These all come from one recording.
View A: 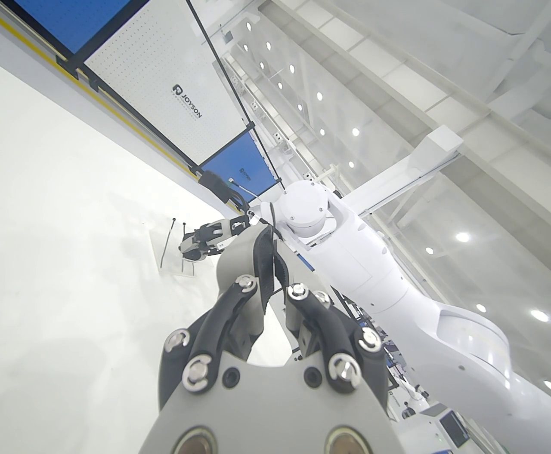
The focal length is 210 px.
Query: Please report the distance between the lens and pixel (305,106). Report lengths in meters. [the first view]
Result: It's 4.91 meters away.
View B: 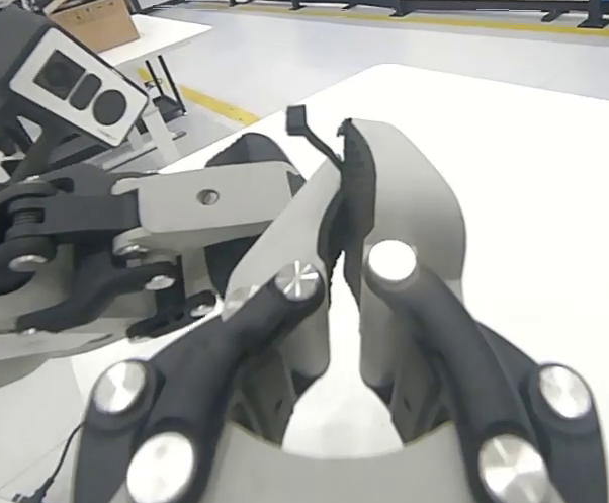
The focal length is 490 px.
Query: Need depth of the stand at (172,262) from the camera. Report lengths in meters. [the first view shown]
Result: It's 0.38 meters away.
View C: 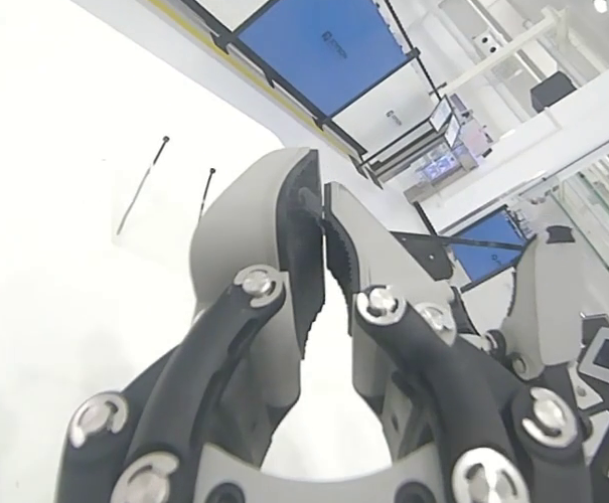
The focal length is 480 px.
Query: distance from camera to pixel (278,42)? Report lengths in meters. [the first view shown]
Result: Close to 4.45 meters.
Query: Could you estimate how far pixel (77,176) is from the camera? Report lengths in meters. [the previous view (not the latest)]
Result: 0.16 meters.
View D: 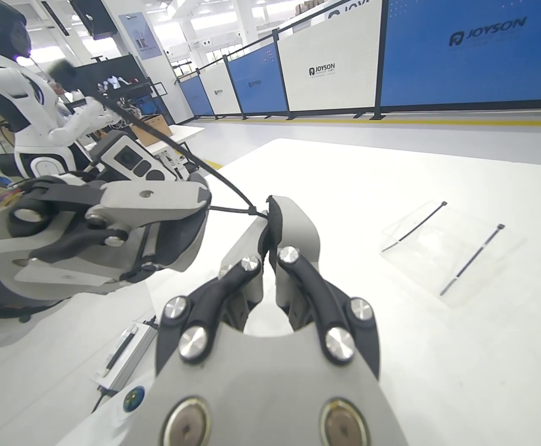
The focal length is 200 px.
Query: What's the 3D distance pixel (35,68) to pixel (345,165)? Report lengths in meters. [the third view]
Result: The distance is about 3.38 meters.
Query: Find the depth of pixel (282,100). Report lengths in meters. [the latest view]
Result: Maybe 3.03 meters.
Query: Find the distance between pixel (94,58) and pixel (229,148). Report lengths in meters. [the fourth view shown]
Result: approx 3.63 meters
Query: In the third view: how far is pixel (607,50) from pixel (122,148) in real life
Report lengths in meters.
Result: roughly 4.95 meters
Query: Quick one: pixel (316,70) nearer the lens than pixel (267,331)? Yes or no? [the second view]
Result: no
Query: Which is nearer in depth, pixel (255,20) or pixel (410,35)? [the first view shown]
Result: Pixel (410,35) is nearer the lens.
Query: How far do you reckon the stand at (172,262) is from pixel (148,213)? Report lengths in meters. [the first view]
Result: Looks like 0.11 meters.
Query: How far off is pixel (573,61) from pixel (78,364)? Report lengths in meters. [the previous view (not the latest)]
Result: Straight line: 4.99 meters.
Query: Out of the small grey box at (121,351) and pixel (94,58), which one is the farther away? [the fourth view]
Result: Pixel (94,58) is farther.
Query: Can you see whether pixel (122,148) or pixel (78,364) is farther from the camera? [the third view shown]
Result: Pixel (122,148) is the more distant one.
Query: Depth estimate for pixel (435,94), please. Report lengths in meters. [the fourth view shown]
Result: The depth is 1.76 meters.
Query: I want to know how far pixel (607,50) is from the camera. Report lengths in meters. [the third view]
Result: Maybe 3.93 meters.
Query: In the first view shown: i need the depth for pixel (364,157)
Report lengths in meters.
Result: The depth is 4.08 meters.
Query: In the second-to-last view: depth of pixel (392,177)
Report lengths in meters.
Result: I'd estimate 4.11 meters.
